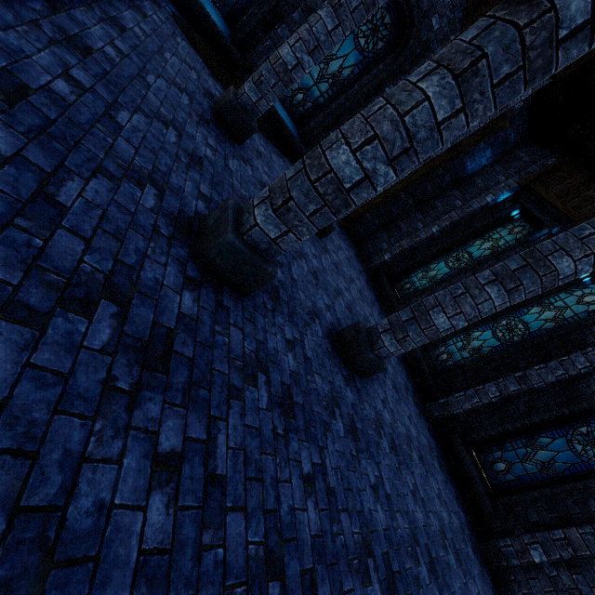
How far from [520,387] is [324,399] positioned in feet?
20.6

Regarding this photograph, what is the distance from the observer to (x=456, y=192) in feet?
37.1

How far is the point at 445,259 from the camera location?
1073cm

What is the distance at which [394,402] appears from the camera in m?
6.35

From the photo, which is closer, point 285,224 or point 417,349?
point 285,224

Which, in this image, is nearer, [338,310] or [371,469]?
[371,469]

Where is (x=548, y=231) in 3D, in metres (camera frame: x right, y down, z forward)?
(7.52, -1.96, 8.89)

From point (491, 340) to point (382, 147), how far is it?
8344 mm

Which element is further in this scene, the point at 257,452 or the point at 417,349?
the point at 417,349

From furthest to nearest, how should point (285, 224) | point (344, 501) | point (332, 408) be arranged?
1. point (332, 408)
2. point (344, 501)
3. point (285, 224)

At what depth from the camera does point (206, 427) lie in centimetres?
210

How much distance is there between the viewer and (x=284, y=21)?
291 inches

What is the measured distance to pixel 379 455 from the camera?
436 centimetres

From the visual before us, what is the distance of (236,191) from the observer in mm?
4672

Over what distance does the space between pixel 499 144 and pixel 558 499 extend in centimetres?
1078

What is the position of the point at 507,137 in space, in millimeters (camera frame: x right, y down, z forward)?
(7361, -5631, 10445)

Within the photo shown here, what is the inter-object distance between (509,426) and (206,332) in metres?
7.99

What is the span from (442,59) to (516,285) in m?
3.09

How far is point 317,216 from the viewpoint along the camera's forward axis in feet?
8.95

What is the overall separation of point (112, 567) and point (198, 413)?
0.87 m

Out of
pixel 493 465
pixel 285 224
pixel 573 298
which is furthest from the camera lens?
pixel 573 298

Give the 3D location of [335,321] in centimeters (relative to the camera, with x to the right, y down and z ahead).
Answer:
(71, 45, 564)

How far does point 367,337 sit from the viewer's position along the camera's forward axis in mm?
4961
